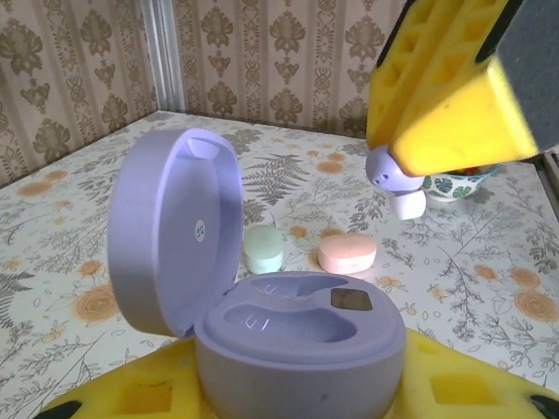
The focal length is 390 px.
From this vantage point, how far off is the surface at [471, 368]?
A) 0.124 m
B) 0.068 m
B)
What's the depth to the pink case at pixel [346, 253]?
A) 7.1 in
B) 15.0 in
B)
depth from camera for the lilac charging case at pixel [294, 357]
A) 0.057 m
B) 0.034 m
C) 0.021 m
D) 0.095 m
A)
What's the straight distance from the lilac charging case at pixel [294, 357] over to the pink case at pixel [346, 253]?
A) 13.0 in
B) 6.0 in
A)
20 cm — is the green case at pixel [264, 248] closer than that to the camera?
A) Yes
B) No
B)
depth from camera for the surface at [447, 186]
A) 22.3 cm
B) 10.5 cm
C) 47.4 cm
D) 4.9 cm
C)
